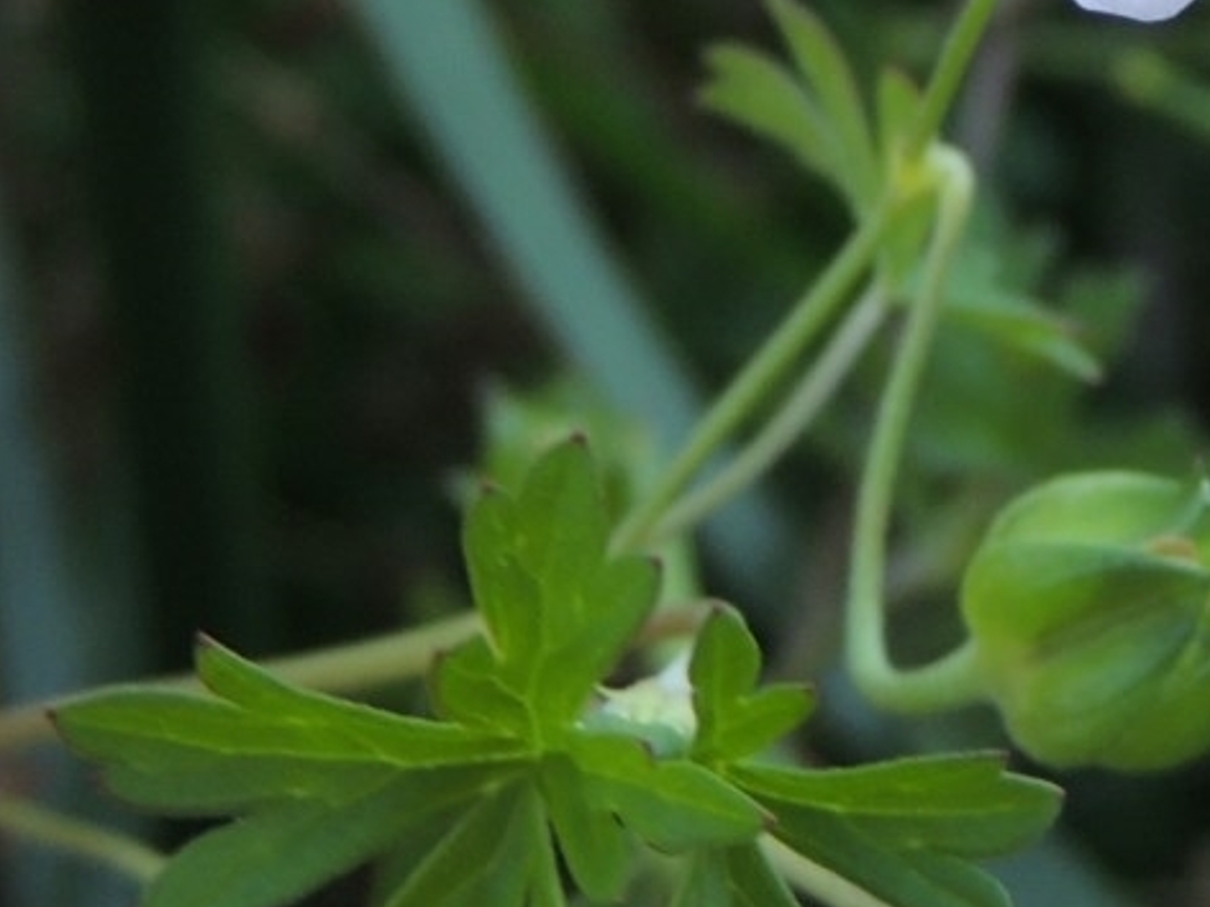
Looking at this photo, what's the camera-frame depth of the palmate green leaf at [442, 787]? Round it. around 10 cm
